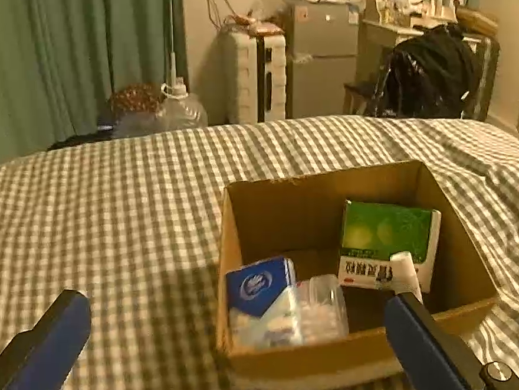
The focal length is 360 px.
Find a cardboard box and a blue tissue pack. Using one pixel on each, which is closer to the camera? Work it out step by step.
Cardboard box: at (364, 354), depth ≈ 23.6 cm
Blue tissue pack: at (260, 298), depth ≈ 26.5 cm
Comparison: 23.6 < 26.5
Closer: cardboard box
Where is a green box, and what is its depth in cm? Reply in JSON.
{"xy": [387, 236], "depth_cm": 30.9}
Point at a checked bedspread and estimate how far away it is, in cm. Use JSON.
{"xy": [75, 236], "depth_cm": 45.9}
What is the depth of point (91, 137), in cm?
217.3
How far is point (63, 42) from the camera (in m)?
1.904
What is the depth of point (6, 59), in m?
1.434
